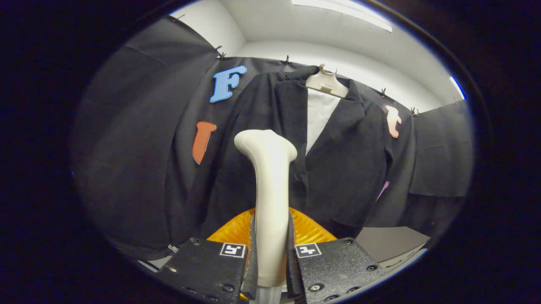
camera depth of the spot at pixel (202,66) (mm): 751
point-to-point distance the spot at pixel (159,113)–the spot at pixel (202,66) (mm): 566
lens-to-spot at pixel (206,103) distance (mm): 818
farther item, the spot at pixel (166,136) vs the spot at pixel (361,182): spot at pixel (166,136)
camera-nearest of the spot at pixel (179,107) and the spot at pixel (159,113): spot at pixel (159,113)
